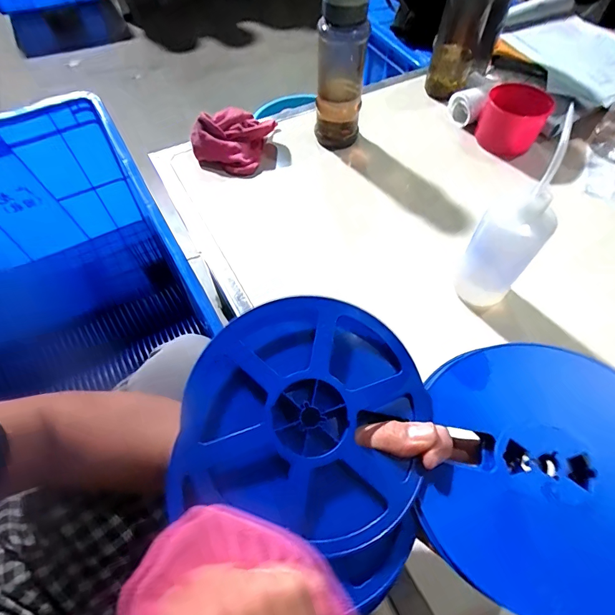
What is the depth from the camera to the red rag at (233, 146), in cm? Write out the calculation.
Edge pixels: (193, 127), (263, 151)
Physical size parallel to the image plane ≈ 12.7 cm
Apparent size = √((263 − 193)² + (151 − 127)²) = 74 px
Focal length ≈ 380 px
Depth = focal length × physical size / apparent size = 380 × 12.7 / 74 = 65.2 cm
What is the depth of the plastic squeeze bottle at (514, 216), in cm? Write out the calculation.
Edge pixels: (573, 103), (464, 302)
Physical size parallel to the image plane ≈ 25.7 cm
Apparent size = √((573 − 464)² + (302 − 103)²) = 227 px
Depth = focal length × physical size / apparent size = 380 × 25.7 / 227 = 43.0 cm
